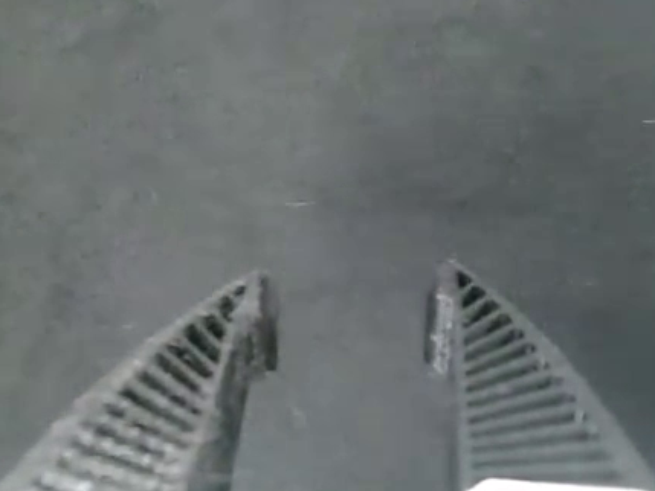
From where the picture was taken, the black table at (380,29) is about seven inches away.
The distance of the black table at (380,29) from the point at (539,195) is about two inches.
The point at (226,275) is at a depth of seven inches.
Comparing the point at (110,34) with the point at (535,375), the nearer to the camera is the point at (535,375).
